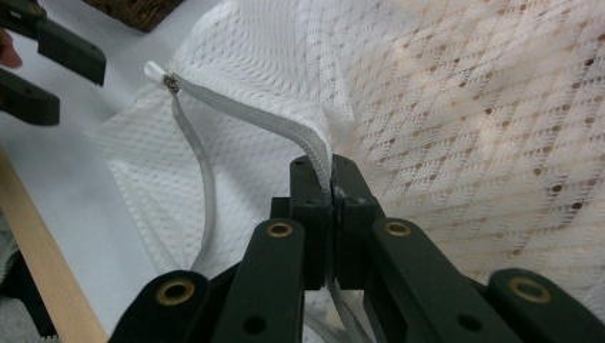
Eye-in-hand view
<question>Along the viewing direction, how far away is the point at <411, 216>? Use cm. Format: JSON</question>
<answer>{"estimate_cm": 15.8}</answer>
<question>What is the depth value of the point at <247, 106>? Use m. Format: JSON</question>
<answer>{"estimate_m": 0.120}</answer>
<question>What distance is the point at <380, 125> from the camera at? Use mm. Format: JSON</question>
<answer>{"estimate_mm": 180}</answer>
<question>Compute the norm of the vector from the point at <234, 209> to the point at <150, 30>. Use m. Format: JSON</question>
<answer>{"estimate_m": 0.206}</answer>
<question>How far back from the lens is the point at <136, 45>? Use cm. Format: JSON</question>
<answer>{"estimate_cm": 28.6}</answer>
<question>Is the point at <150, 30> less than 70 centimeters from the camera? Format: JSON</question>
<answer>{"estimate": true}</answer>
